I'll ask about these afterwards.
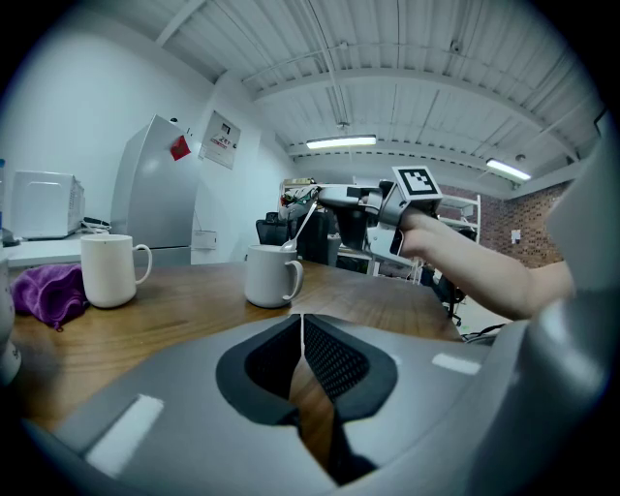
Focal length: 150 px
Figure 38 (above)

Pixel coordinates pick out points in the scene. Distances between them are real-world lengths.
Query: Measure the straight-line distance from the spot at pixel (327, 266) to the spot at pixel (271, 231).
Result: My estimate is 1.32 meters.
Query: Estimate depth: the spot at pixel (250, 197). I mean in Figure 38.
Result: Around 2.15 meters.
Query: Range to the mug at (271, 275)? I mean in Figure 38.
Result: Its depth is about 0.22 meters.
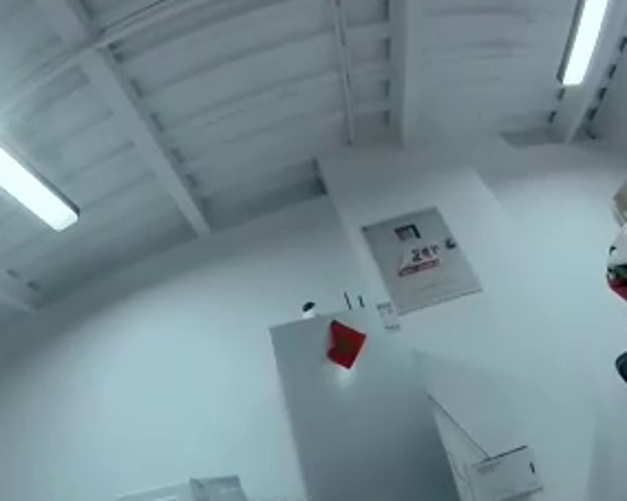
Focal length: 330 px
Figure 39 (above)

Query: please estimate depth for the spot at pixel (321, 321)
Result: Its depth is about 1.27 meters.
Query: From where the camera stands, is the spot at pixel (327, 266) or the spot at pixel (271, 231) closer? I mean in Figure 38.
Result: It looks like the spot at pixel (327, 266) is nearer.
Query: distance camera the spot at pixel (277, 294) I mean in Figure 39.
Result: Roughly 2.06 meters.
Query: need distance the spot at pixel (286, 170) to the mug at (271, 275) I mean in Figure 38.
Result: It's about 3.45 meters.
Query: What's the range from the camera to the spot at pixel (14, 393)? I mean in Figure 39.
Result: 1.95 meters from the camera.
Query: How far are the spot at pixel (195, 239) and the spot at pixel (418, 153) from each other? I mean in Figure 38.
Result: Estimated: 4.00 meters.
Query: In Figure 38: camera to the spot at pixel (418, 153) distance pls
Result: Maybe 2.29 meters.
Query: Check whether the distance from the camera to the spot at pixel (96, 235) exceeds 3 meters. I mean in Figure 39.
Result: Nope.
